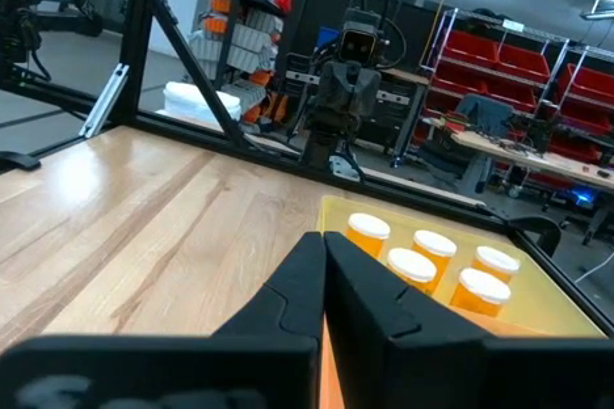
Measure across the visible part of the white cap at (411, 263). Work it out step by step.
Physical span ≈ 4.5 cm
Edge pixels: (388, 252), (434, 275)
Span in the image = √((434 − 388)² + (275 − 252)²) = 51 px
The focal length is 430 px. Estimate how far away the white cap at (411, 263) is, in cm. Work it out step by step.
Depth = focal length × physical span / span in the image = 430 × 4.5 / 51 = 37.9 cm
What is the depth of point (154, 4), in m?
0.704
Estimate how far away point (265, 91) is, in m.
3.406
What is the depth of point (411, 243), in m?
0.514
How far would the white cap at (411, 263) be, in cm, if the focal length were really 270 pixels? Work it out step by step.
Depth = focal length × physical span / span in the image = 270 × 4.5 / 51 = 23.8 cm
